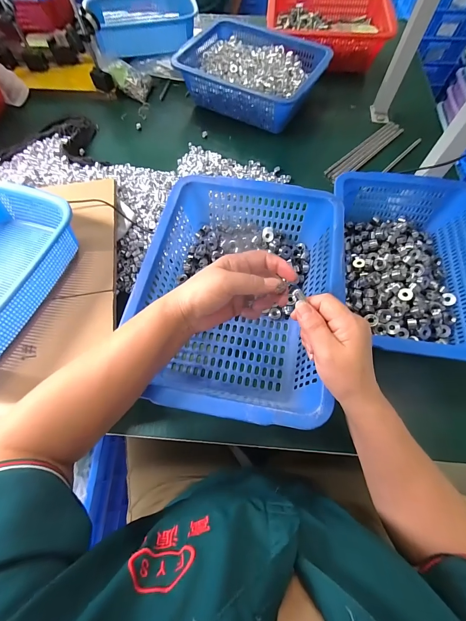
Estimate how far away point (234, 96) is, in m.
0.629
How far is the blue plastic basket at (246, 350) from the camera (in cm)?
43.3
